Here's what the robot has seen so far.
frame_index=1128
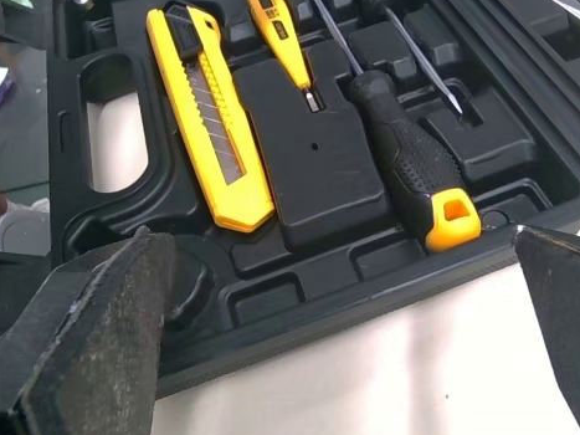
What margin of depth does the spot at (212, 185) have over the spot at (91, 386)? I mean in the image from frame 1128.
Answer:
roughly 11.5 cm
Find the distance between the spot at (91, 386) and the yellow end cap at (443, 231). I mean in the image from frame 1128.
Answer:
roughly 11.6 cm
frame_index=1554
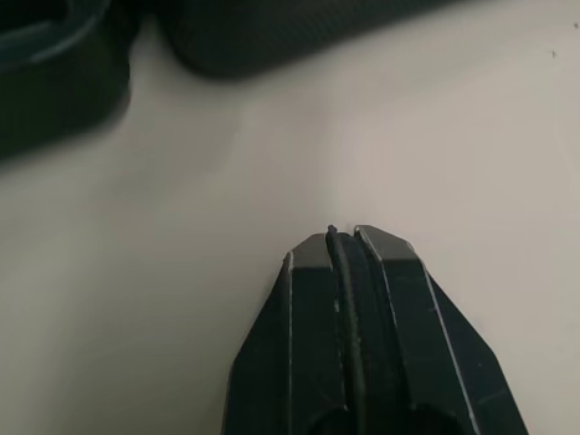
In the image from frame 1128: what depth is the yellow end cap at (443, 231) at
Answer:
roughly 15.2 cm
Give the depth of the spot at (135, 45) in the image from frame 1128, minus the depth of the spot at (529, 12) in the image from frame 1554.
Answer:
11.1 cm
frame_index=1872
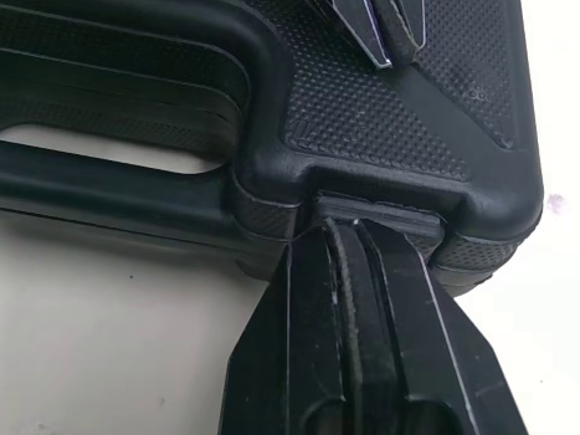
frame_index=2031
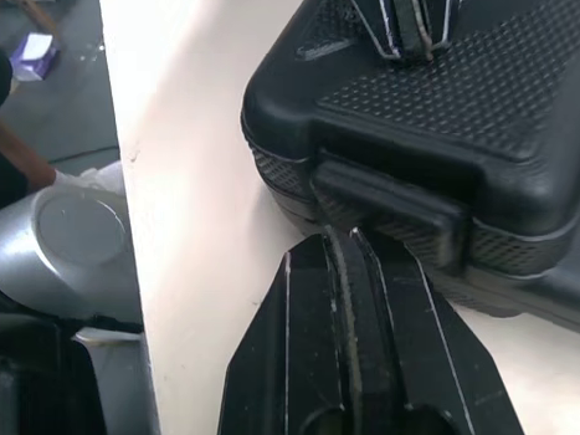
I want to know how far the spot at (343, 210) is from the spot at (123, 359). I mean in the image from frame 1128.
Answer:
roughly 10.7 cm
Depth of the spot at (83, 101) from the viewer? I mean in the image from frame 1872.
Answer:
roughly 12.9 cm
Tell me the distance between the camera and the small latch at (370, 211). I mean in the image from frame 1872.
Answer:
roughly 9.5 cm
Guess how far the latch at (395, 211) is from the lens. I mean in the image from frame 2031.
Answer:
roughly 8.0 cm
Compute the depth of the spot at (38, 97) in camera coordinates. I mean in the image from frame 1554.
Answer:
roughly 8.6 cm
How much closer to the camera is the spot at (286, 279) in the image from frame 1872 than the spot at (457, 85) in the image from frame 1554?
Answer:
4.0 cm
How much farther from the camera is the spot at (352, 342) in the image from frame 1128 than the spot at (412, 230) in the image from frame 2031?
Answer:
7.8 cm
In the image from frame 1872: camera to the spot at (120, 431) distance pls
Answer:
roughly 11.5 cm
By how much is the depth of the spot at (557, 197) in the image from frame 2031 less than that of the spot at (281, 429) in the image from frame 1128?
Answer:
8.5 cm
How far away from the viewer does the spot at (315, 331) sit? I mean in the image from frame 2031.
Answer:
roughly 6.4 cm
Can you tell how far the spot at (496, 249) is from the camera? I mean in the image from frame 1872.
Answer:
roughly 9.7 cm
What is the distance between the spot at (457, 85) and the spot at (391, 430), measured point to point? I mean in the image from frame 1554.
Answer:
roughly 8.2 cm
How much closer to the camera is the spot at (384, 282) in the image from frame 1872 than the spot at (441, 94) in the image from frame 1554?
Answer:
4.4 cm
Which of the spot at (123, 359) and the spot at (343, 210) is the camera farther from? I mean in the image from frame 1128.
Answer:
the spot at (343, 210)
